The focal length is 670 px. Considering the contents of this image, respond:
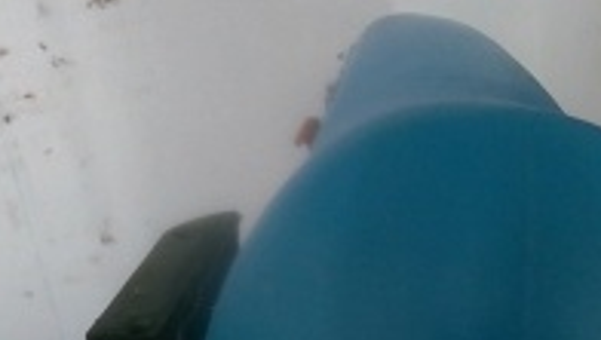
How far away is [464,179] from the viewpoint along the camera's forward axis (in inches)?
2.59

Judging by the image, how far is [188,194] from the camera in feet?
1.12

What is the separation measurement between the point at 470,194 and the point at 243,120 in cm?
26.9

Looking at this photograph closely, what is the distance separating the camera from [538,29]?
11.75 inches

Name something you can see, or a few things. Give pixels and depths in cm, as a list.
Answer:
- bottle (467, 295): 6.1 cm

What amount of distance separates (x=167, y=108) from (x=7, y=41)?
0.272 feet

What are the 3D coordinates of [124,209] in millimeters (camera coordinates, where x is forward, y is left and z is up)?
(348, 90, -21)

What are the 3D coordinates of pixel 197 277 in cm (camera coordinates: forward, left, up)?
(9.1, 1.4, -1.5)

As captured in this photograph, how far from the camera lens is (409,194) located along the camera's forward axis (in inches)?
2.59

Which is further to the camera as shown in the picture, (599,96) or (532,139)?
(599,96)

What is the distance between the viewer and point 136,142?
0.34 metres

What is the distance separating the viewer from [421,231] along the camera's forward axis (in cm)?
6.4

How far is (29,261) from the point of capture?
363 mm

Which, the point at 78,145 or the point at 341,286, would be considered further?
the point at 78,145

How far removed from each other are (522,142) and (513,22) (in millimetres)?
252

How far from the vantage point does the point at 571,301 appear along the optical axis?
0.06m

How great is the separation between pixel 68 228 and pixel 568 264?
0.33m

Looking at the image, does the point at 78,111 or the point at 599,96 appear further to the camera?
the point at 78,111
